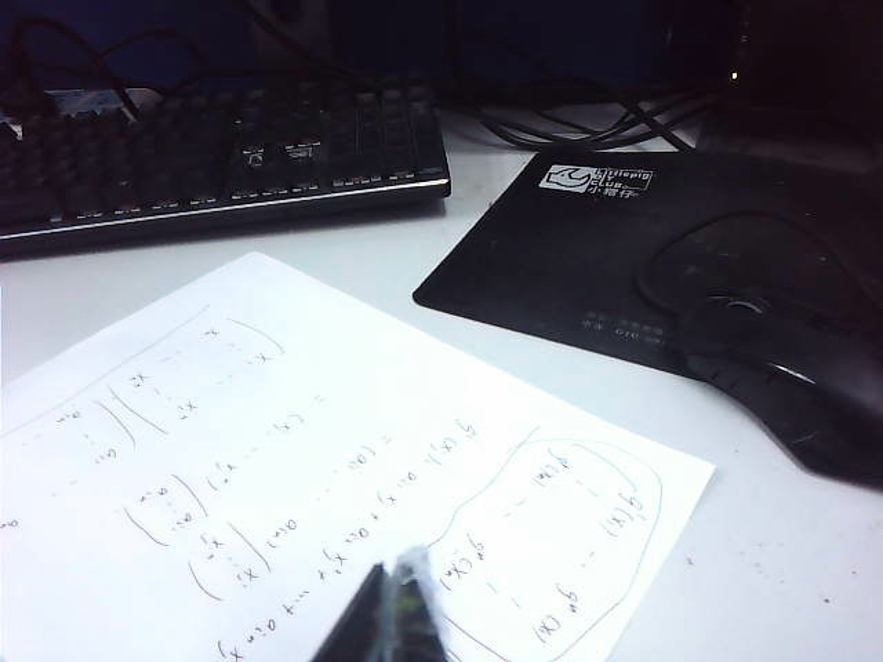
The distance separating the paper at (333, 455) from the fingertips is 6.8 in.
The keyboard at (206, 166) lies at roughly 15.8 in from the camera.
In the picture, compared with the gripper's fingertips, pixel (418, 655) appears lower.
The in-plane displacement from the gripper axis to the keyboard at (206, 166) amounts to 6.0 in left and 1.5 in down.
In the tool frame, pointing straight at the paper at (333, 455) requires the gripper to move down.
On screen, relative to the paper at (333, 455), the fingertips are lower.
